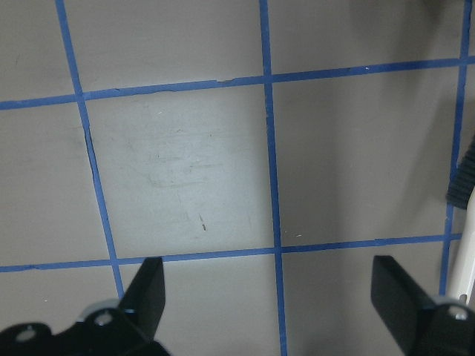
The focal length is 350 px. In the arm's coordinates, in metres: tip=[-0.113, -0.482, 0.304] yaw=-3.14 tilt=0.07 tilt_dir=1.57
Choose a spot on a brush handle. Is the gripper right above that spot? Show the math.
Brush handle: pixel (461, 282)
Spot straight below the gripper: (257, 143)
Offset right in the picture ≈ 0.281 m
Offset up in the picture ≈ -0.195 m
Picture right, in the arm's axes = (cos(yaw), sin(yaw)) = (cos(-3.14), sin(-3.14)) = (-1.000, -0.002)
Picture up, in the arm's axes = (-sin(yaw), cos(yaw)) = (0.002, -1.000)
Move = offset right × picture right + offset up × picture up = 0.281 × (-1.000, -0.002) + (-0.195) × (0.002, -1.000) = (-0.281, 0.194) m
Target = tip + move = (-0.113, -0.482) + (-0.281, 0.194) = (-0.394, -0.288) m
Distance to move = √((-0.281)² + 0.194²) = 0.341 m
Lined up (within 0.02 m)? 0.341 ≥ 0.02, so no
